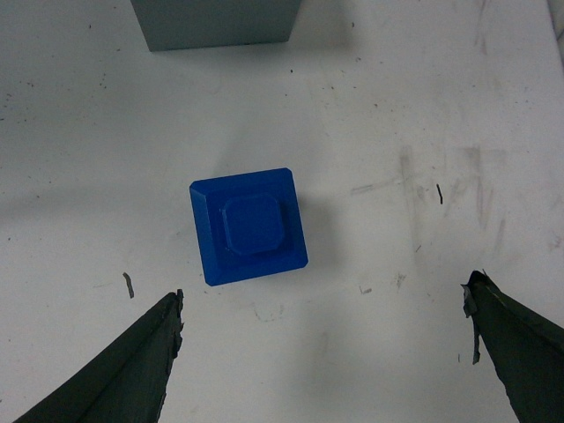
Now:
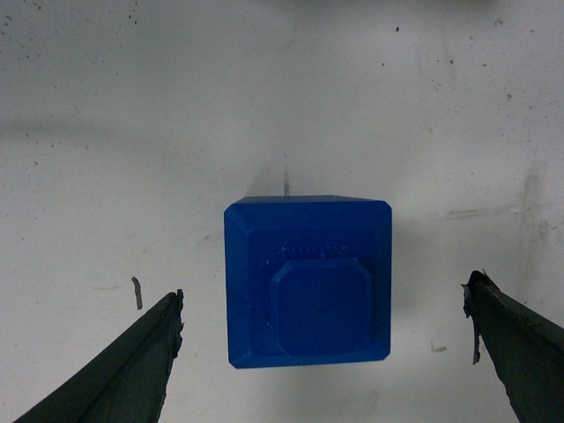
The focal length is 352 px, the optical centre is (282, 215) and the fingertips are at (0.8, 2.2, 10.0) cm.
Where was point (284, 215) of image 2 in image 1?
[226, 182]
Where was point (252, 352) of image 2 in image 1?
[219, 269]
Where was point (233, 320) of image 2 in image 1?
[204, 251]
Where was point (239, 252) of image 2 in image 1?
[203, 210]
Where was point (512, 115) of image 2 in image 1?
[381, 117]
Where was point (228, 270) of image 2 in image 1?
[198, 225]
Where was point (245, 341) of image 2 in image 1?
[214, 263]
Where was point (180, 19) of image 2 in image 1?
[137, 82]
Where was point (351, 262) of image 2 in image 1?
[265, 193]
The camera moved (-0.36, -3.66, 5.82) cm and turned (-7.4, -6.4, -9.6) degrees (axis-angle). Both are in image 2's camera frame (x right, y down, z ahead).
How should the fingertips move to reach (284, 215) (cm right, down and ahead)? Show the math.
Match in image 1: (226, 182)
Lens distortion: small
Without the rotation = (226, 182) rotated by (7.4, 6.4, 9.6) degrees = (275, 130)
Shift in y = 130 - 215 = -85 px
Pixels from centre = 130 - 215 = -85 px
Depth = (focal length * move down - pixels from centre * move ahead) / shift = (352 * (-3.66) - (-85) * 5.82) / (-85) = (-1288.32 - (-494.7)) / (-85) = -793.62 / (-85) = 9.3 cm
Right of the camera = (x - centre x) * depth / focal length = (284 - 282) * 9.3 / 352 = 0.1 cm
Down from the camera = (y - centre y) * depth / focal length = (215 - 215) * 9.3 / 352 = 0.0 cm
From the fingertips = (right, down, depth) - fingertips = (0.1, 0.0, 9.3) - (0.8, 2.2, 10.0) = (-0.7, -2.2, -0.7) cm
If I closed now, would that point be between the fingertips? no
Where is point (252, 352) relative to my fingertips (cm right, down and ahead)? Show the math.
Match in image 1: (219, 269)
Lens distortion: small
Without the rotation = (219, 269) rotated by (7.4, 6.4, 9.6) degrees = (255, 215)
Shift in y = 215 - 352 = -137 px
Pixels from centre = 215 - 215 = 0 px
Depth = (focal length * move down - pixels from centre * move ahead) / shift = (352 * (-3.66) - 0 * 5.82) / (-137) = (-1288.32 - 0) / (-137) = -1288.32 / (-137) = 9.4 cm
Right of the camera = (x - centre x) * depth / focal length = (252 - 282) * 9.4 / 352 = -0.8 cm
Down from the camera = (y - centre y) * depth / focal length = (352 - 215) * 9.4 / 352 = 3.7 cm
From the fingertips = (right, down, depth) - fingertips = (-0.8, 3.7, 9.4) - (0.8, 2.2, 10.0) = (-1.6, 1.5, -0.6) cm
If I closed now, would that point be between the fingertips? yes
